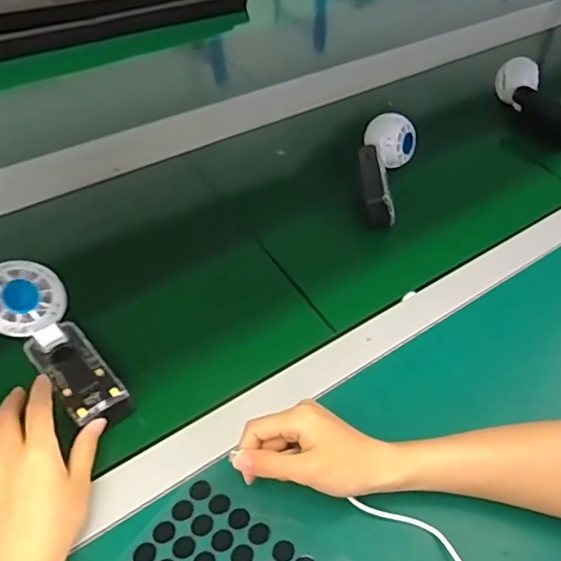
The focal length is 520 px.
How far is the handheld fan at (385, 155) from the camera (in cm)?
63.3
